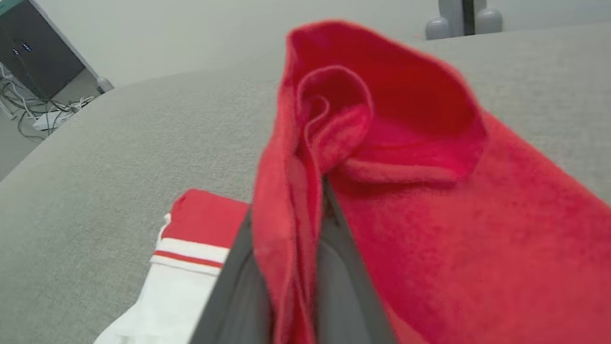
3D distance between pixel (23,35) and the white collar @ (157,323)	63.7 in.
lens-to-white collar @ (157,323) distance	7.6 in.
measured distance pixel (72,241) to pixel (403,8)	22.8 in.
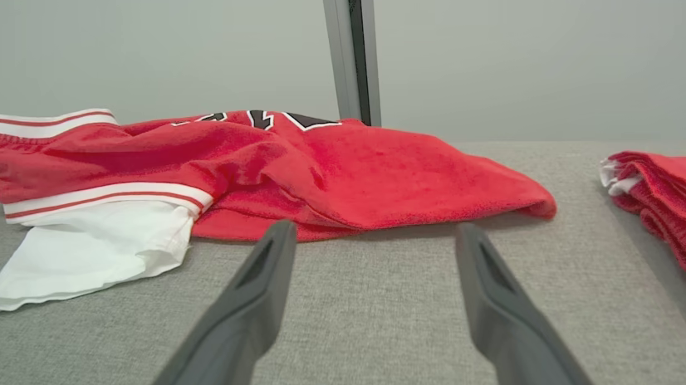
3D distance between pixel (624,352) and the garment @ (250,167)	9.3 in.
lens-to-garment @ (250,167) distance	11.0 in.
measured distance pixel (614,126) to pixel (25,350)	29.0 in.
